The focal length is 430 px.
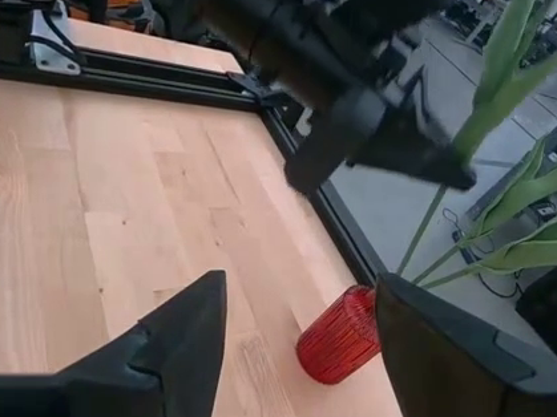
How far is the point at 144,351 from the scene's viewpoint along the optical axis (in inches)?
2.44

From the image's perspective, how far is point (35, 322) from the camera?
1.077 feet

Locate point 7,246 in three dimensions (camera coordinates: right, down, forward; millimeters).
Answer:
(-235, 33, 360)

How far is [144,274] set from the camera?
0.405 m

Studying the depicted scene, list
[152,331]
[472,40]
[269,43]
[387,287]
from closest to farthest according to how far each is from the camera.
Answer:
[152,331] → [387,287] → [269,43] → [472,40]

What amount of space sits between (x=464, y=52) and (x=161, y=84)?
5.764 meters

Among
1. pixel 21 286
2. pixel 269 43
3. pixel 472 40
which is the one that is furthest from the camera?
pixel 472 40

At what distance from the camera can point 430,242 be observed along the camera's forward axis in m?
2.369

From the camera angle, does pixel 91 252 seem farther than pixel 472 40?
No

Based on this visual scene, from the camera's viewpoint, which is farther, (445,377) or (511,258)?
(511,258)

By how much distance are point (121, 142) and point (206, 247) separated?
0.175 m

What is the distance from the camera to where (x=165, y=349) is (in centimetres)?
6.3

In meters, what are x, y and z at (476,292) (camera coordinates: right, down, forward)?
(1.024, 0.438, 2.256)

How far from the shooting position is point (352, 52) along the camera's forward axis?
243 mm

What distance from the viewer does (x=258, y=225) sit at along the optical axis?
20.65 inches

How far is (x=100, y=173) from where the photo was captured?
0.466 metres

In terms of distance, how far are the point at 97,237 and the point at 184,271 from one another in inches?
3.54

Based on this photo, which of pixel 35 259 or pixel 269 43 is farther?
pixel 35 259

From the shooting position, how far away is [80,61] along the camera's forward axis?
54.7 cm

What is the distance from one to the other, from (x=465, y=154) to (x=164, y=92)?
462mm

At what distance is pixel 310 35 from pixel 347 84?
0.035m

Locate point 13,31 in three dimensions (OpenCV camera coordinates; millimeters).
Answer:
(-297, -199, 467)
